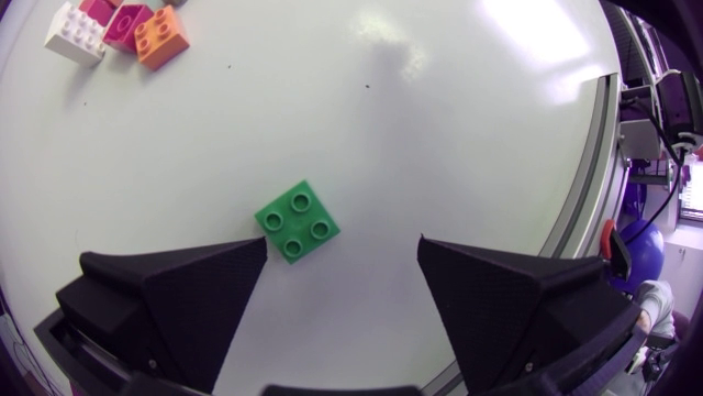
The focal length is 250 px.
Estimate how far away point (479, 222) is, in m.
0.15
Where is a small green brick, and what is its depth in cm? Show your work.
Position in the image: (297, 221)
Endpoints: (279, 197), (314, 248)
Size in pixels = √((314 - 279)² + (248 - 197)²) = 62 px
Physical size ≈ 3.0 cm
Distance from the camera = focal length × physical size / size in pixels = 250 × 3.0 / 62 = 12.1 cm
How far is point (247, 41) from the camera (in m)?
0.13
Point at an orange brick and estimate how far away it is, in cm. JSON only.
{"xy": [159, 33], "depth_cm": 10.1}
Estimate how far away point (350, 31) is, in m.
0.14
